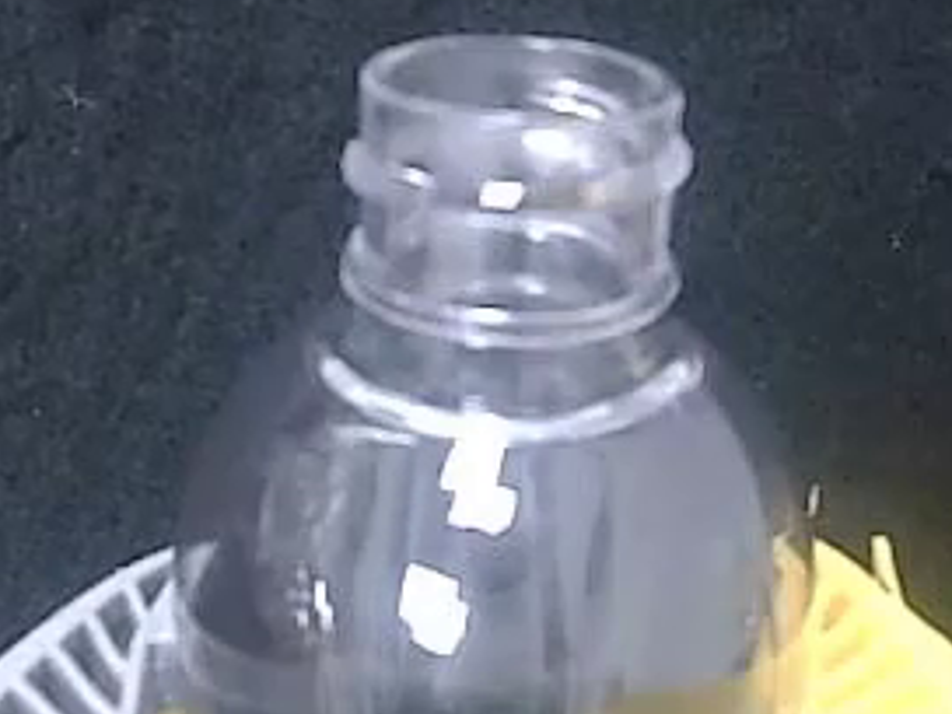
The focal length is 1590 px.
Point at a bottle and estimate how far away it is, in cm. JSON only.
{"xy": [498, 551], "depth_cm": 10.2}
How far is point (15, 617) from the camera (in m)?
0.17
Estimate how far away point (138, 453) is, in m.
0.18
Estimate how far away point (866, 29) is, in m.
0.20
